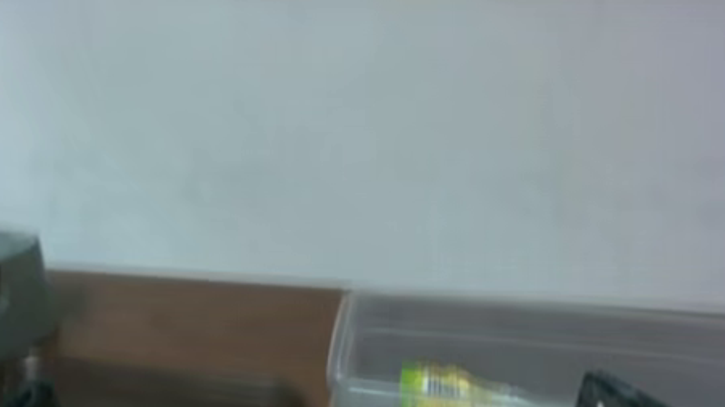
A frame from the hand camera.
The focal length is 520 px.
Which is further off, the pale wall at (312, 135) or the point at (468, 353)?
the pale wall at (312, 135)
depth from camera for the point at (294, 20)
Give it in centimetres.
roughly 57.0cm
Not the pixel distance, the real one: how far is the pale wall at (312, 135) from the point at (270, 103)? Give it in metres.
roughly 0.060m
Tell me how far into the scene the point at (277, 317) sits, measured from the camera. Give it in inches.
roughly 22.8in
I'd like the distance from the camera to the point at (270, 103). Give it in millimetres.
roughly 596mm
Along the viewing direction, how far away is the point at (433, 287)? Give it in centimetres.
roughly 65.8cm
